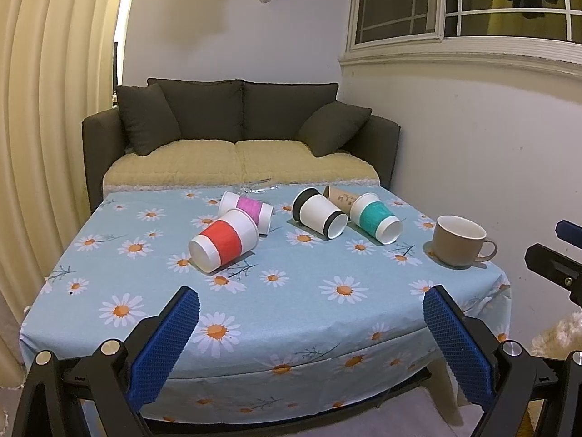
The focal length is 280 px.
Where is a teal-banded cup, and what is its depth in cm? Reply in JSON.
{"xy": [370, 215], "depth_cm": 53.0}
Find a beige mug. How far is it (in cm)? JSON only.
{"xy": [459, 240], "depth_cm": 43.6}
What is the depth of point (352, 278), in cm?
41.9
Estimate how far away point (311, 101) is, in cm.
148.8
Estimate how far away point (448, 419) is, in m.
0.54
